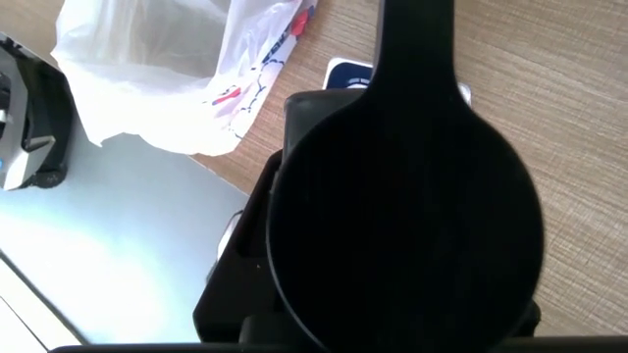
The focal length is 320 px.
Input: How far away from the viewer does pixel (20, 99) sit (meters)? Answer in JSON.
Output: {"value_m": 1.290}
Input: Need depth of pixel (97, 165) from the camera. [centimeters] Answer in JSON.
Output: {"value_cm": 144.2}
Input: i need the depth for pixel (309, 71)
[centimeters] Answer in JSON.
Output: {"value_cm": 28.3}
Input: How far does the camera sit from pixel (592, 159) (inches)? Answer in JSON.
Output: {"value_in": 8.1}
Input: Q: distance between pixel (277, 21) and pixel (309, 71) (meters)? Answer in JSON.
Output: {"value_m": 0.049}
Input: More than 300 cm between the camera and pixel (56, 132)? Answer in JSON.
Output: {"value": false}
